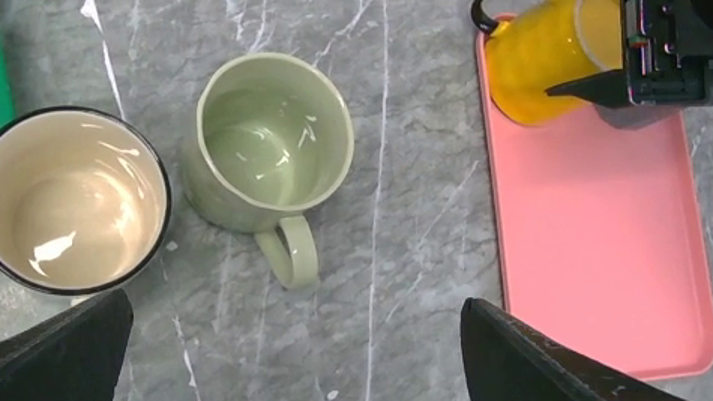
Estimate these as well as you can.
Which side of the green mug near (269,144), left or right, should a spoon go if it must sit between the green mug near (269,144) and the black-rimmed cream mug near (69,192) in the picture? left
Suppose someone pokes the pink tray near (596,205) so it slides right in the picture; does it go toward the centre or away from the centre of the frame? away from the centre
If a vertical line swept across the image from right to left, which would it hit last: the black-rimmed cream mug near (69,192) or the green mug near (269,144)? the black-rimmed cream mug
